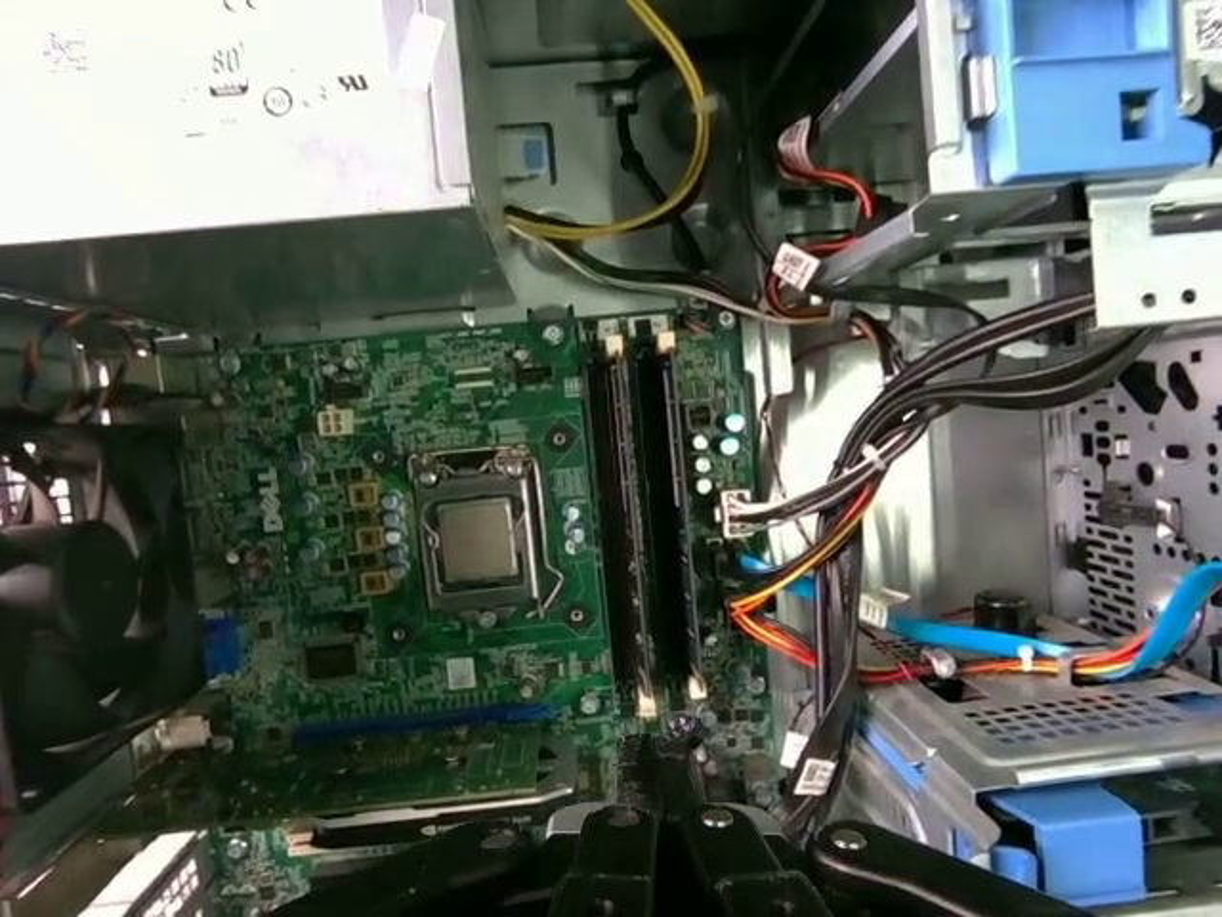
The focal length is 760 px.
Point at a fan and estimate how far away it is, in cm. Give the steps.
Location: (100, 639)
Opposite edges: (78, 426), (106, 744)
Size in pixels = √((106 - 78)² + (744 - 426)²) = 319 px
True size ≈ 9.0 cm
Distance from the camera = focal length × true size / size in pixels = 760 × 9.0 / 319 = 21.4 cm
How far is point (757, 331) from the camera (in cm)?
32.6
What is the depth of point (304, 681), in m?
0.316
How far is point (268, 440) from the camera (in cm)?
31.0
